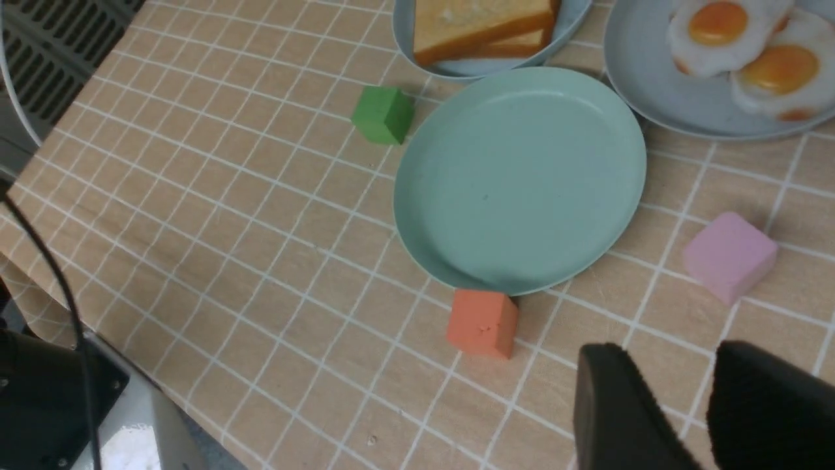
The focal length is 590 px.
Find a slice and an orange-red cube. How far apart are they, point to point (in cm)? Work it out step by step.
Slice: pixel (459, 25), depth ≈ 48.4 cm
Orange-red cube: pixel (485, 312), depth ≈ 37.8 cm
Difference across the image ≈ 22.3 cm
Depth difference = 48.4 - 37.8 = 10.6 cm
Total distance = sqrt(difference across the image^2 + depth difference^2) = sqrt(22.3^2 + 10.6^2) = 24.7 cm
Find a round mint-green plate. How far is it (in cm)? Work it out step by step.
Location: (523, 168)
Edges: (412, 256), (627, 107)
Apparent span = sqrt((627 - 412)^2 + (256 - 107)^2) = 262 px
Physical span ≈ 18.6 cm
Depth = focal length * physical span / apparent span = 590 * 18.6 / 262 = 41.9 cm
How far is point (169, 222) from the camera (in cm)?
58.1
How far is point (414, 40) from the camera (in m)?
0.509
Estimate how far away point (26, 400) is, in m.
0.459
